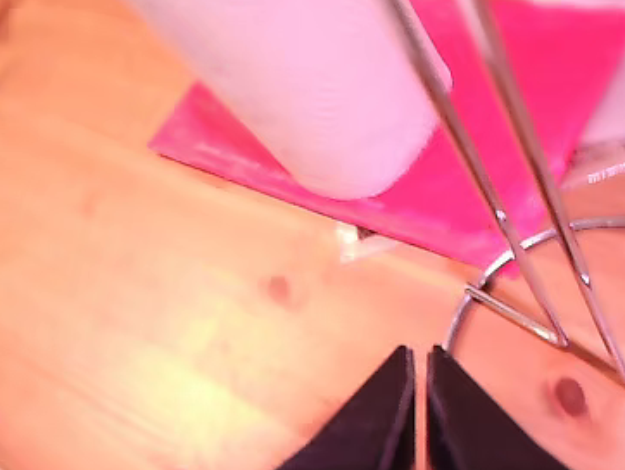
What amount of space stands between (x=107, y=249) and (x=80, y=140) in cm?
10.0

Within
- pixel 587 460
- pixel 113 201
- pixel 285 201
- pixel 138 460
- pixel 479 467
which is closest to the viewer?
pixel 479 467

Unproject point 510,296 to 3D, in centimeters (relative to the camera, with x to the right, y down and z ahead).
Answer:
(8.8, 2.8, 34.3)

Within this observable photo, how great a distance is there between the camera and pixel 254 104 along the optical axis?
1.150 ft

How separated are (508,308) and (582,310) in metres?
0.032

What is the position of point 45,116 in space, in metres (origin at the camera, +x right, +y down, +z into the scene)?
(-0.183, -0.083, 0.568)

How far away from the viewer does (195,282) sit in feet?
1.418

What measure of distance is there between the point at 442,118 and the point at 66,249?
0.244m

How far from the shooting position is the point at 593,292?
321 millimetres

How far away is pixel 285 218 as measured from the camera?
425mm

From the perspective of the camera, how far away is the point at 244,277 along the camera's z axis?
16.48 inches

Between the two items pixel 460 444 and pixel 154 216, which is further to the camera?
pixel 154 216

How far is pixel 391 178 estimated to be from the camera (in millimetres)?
396

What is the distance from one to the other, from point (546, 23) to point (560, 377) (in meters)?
0.196

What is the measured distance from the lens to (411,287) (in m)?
0.368

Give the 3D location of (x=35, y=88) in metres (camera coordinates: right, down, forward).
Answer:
(-0.198, -0.106, 0.590)

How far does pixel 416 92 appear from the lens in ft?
1.245

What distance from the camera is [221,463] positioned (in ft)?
1.215

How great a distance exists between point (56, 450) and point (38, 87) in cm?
28.2

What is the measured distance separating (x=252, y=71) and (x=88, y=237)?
20.3 centimetres

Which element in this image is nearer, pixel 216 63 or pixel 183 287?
pixel 216 63

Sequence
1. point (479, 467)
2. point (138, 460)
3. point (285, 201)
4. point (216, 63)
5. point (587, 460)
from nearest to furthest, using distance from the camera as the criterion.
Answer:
1. point (479, 467)
2. point (587, 460)
3. point (216, 63)
4. point (138, 460)
5. point (285, 201)

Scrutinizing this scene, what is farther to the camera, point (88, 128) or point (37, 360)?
point (88, 128)
